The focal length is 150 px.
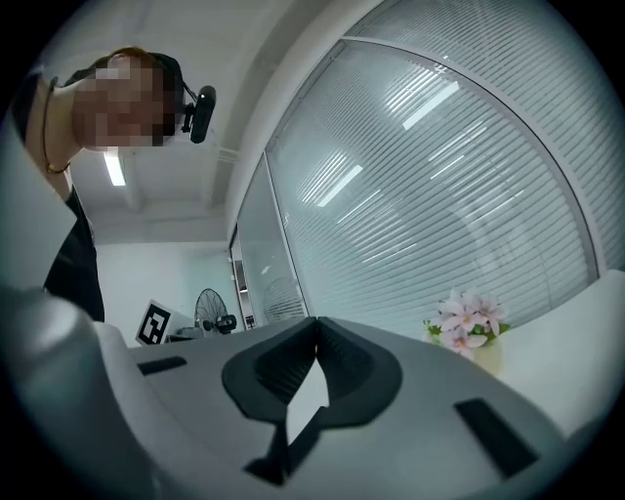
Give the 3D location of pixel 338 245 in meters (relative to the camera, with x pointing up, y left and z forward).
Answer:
(0.006, -0.100, 0.602)

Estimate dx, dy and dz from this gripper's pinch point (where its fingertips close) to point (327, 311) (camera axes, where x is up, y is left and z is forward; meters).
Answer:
(-0.243, -0.069, 0.541)

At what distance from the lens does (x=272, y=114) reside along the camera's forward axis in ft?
3.35

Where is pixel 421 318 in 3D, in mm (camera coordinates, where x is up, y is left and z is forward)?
(-219, -325, 364)

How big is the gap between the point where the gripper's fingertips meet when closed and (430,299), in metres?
0.43

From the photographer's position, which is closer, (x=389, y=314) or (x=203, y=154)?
(x=389, y=314)

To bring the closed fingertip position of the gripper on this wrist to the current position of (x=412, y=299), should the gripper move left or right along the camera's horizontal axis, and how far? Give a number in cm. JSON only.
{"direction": "right", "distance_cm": 30.8}

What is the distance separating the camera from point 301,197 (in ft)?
2.55

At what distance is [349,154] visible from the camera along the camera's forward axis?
21.39 inches

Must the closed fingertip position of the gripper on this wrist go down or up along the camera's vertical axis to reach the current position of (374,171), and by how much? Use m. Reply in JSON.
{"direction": "up", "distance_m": 0.321}

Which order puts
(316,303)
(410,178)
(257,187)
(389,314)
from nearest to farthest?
(410,178), (389,314), (316,303), (257,187)

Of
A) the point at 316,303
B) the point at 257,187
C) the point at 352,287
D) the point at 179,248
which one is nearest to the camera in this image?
the point at 352,287

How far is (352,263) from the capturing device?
55.4 centimetres

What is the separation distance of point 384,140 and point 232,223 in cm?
213.7

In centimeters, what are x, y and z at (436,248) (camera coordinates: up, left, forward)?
(-0.4, -33.8, 34.2)

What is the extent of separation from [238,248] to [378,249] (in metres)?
2.33

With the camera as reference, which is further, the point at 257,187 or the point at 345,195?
the point at 257,187

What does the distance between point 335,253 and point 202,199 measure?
2.97 meters

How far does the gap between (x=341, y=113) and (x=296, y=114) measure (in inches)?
19.44

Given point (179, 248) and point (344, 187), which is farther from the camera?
point (179, 248)

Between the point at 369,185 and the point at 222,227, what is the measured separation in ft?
9.71

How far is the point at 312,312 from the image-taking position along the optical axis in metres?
0.71

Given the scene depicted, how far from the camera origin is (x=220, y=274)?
7.230 feet

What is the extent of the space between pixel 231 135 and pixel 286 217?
1989 mm

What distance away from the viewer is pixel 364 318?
0.51 meters

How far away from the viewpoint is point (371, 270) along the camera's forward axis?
0.49 meters

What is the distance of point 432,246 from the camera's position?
1.147 ft
